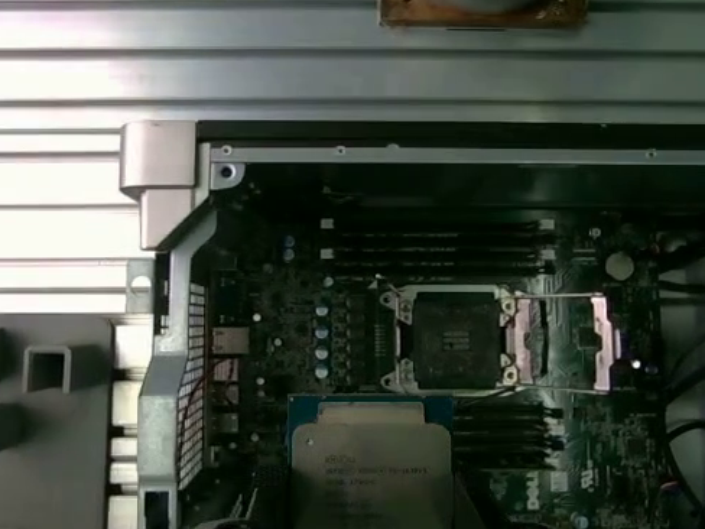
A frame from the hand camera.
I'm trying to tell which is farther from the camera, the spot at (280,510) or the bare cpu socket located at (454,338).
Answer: Farther: the bare cpu socket located at (454,338)
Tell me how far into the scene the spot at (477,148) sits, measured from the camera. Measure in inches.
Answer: The spot at (477,148) sits about 9.9 in away.
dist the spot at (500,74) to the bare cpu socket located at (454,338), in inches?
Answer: Just about 8.0 in.
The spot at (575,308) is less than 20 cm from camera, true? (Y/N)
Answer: N
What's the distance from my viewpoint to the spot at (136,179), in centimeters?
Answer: It's roughly 24.8 cm from the lens.
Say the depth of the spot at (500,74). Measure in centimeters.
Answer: Estimated at 43.6 cm.
